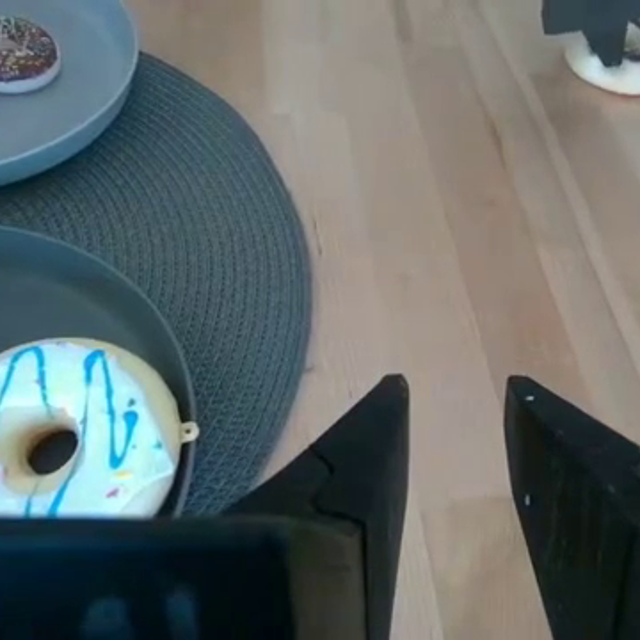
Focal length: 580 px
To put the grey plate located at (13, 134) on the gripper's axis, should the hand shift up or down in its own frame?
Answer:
up
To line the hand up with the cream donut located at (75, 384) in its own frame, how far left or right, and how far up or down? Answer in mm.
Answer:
122 mm to the left; 33 mm down
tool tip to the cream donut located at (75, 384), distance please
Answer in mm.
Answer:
roughly 148 mm
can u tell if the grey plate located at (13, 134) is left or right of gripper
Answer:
left
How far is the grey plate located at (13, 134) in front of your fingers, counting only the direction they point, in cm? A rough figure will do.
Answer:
roughly 21 cm
